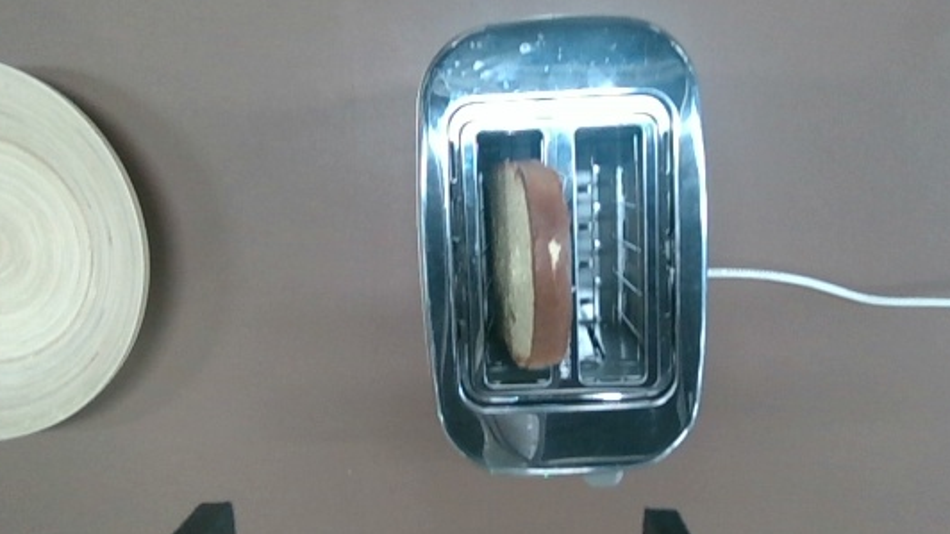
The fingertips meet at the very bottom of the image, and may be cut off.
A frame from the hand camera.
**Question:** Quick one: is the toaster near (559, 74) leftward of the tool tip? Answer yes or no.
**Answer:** No

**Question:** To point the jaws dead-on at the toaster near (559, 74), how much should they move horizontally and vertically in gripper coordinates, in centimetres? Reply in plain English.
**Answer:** Aligning the claw with the toaster near (559, 74) in the gripper's own frame takes 4.8 cm right and 13.9 cm up.

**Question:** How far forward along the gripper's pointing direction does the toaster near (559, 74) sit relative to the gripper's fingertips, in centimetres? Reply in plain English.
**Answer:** The forward distance from the fingertips along the gripper's axis to the toaster near (559, 74) is 21.3 cm.

